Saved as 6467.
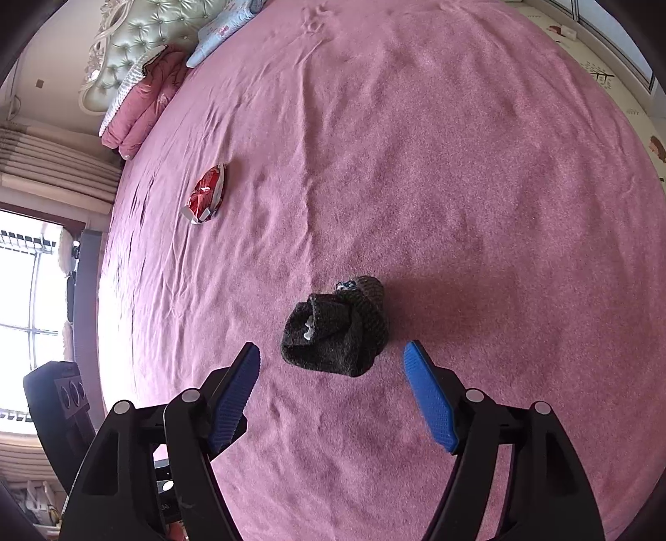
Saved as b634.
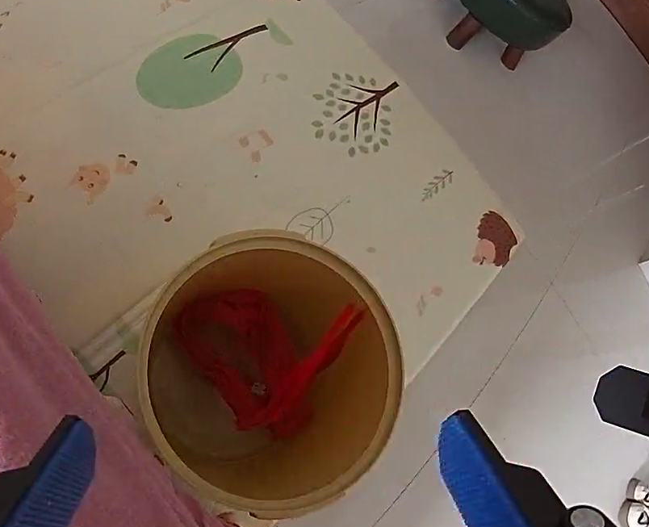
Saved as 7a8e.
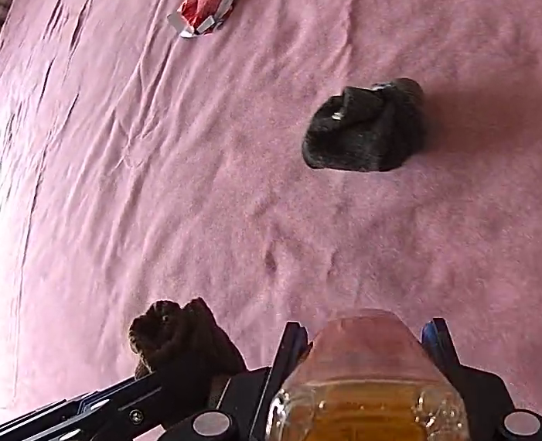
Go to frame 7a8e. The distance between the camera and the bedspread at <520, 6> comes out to twenty-six centimetres.
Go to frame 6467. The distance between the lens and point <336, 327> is sixteen centimetres.
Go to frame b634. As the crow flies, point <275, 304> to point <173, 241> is twenty centimetres.
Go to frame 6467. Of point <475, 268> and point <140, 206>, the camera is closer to point <475, 268>.
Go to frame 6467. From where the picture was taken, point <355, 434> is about eighteen centimetres away.
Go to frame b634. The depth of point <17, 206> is sixty-five centimetres.
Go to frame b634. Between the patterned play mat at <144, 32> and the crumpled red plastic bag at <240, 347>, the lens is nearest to the crumpled red plastic bag.
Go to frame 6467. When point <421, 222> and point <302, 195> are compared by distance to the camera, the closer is point <421, 222>.
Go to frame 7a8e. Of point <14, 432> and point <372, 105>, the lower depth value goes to point <14, 432>.
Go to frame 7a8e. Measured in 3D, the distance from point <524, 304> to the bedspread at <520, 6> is twenty centimetres.
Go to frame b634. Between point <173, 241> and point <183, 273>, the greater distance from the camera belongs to point <173, 241>.
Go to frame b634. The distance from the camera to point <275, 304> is seventy centimetres.
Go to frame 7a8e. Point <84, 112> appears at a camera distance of sixty-seven centimetres.
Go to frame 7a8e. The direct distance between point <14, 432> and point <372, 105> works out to twenty-six centimetres.
